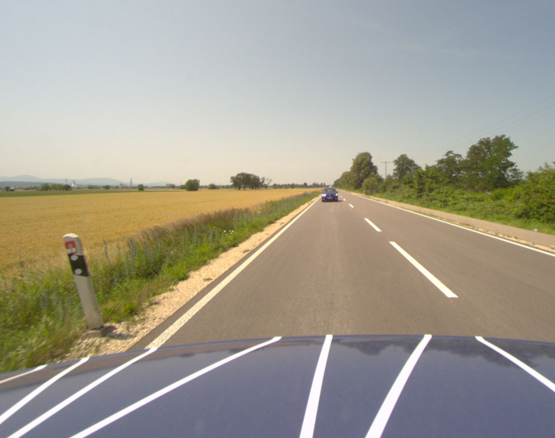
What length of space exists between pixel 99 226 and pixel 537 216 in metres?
22.6

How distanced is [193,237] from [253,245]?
1779 mm

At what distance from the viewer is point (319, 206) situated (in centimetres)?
2455

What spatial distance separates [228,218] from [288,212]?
7.81 meters

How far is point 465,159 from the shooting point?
6503cm

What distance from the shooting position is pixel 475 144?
57.2 m

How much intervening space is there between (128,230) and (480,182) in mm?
61665

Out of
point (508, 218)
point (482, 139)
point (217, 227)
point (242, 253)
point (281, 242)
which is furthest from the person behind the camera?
point (482, 139)

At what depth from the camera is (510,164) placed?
46511mm

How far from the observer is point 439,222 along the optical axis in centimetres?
1250

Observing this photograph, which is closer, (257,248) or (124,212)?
(257,248)

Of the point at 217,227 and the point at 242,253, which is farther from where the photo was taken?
the point at 217,227

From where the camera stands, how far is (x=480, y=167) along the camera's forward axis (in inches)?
2048

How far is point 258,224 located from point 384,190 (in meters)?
47.1

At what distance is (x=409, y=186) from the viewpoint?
35939 millimetres

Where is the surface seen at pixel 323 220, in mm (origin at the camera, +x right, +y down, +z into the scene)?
(2330, 91, 14263)

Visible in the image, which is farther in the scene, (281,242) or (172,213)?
(172,213)

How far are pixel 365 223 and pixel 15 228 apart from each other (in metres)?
19.1

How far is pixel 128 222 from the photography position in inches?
786

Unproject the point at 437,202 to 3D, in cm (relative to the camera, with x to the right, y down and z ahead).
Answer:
(1394, -136, 2338)

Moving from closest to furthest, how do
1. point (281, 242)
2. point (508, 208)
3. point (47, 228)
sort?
point (281, 242) → point (508, 208) → point (47, 228)

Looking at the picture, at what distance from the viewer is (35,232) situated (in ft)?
57.1

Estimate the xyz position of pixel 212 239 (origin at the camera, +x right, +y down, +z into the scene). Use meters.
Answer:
(-1.99, 0.65, 10.21)
